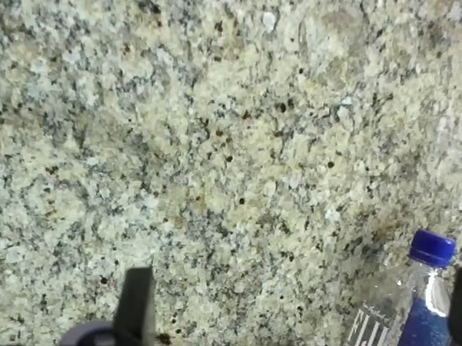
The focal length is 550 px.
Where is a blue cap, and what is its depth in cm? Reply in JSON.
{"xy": [431, 247], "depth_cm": 41.2}
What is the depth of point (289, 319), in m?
0.447
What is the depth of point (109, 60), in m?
0.353
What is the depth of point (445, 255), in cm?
41.2
